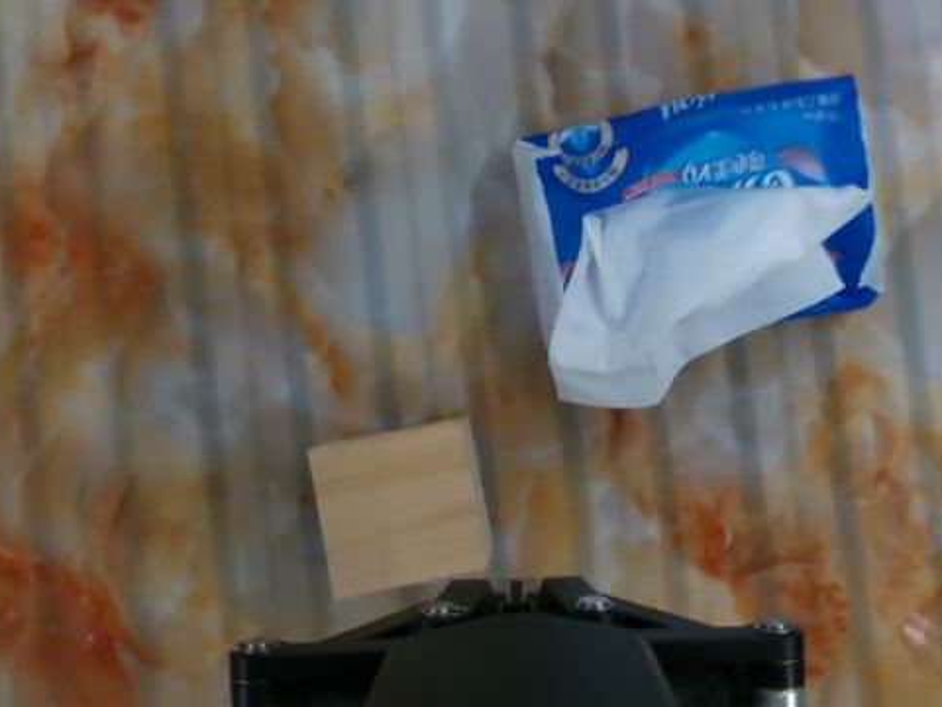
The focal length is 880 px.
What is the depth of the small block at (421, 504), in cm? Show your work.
Actual size: about 6.3 cm
Endpoints: (322, 523), (482, 493)
Size in pixels = sqrt((482 - 322)^2 + (523 - 493)^2) = 163 px
Distance = focal length * actual size / size in pixels = 880 * 6.3 / 163 = 34.0 cm
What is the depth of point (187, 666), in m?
0.398
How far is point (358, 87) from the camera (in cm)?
40.7
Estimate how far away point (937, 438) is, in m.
0.406
